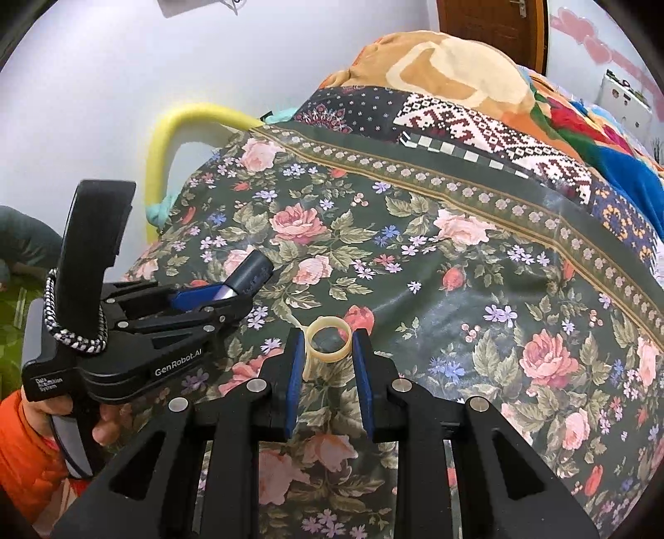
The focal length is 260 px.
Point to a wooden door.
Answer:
(490,25)

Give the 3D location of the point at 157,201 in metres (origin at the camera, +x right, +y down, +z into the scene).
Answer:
(-0.563, -0.247, 0.713)

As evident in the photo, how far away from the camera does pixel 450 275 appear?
18.8 centimetres

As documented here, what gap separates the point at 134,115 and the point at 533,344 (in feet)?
3.334

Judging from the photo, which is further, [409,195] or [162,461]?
[409,195]

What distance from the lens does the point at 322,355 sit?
120 millimetres

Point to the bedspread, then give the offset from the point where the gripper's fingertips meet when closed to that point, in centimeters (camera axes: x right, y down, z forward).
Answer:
(456,270), offset (10.7, -4.0, 5.9)

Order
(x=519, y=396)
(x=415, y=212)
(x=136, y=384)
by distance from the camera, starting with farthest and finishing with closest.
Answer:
(x=415, y=212) → (x=519, y=396) → (x=136, y=384)

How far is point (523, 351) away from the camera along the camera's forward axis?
0.474 ft

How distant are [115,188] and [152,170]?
80.2 centimetres

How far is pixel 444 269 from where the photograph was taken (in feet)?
0.620

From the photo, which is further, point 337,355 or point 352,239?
point 352,239

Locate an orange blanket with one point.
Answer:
[436,57]

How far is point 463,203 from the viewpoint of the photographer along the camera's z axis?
0.725 ft

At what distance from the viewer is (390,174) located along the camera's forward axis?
267 millimetres

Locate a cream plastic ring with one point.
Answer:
(327, 341)

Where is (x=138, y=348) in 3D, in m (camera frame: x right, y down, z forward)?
(-0.090, 0.036, 0.097)

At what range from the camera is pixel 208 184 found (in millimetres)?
313

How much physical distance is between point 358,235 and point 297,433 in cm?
17.7

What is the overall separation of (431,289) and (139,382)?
0.649ft

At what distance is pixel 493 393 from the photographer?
5.40 inches
